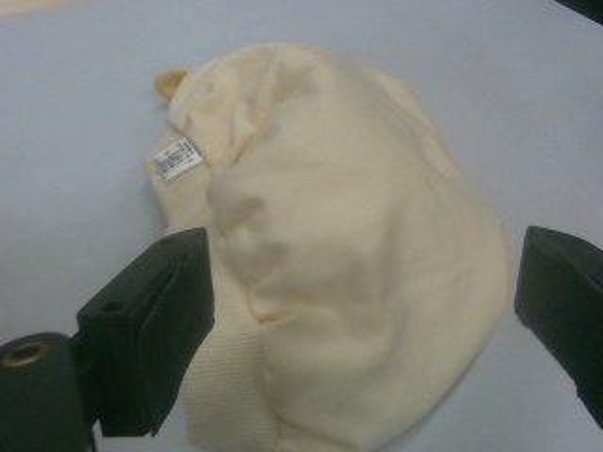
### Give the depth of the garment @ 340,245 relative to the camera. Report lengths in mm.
132 millimetres

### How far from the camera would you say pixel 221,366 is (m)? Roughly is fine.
0.14 metres

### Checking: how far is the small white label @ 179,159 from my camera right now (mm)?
199 millimetres

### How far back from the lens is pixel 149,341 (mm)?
69 millimetres

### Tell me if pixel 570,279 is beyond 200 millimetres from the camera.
no

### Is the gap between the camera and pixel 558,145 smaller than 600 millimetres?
yes

